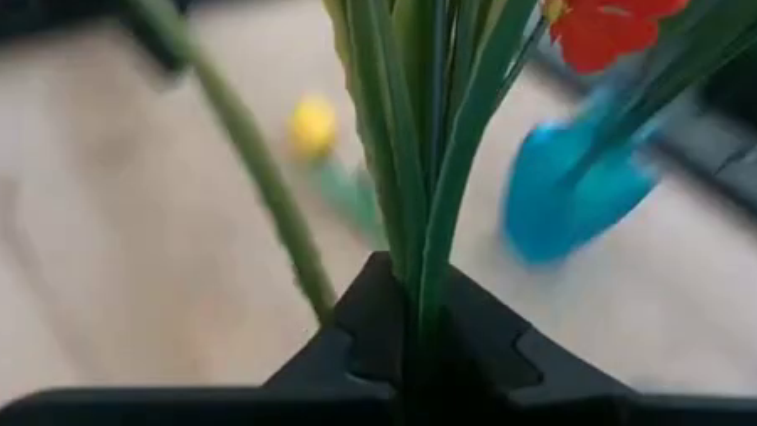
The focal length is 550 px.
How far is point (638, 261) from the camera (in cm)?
41.6
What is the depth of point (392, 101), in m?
0.09
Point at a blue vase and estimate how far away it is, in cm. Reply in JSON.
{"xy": [569, 199], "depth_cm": 34.1}
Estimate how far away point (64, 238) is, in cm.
32.8
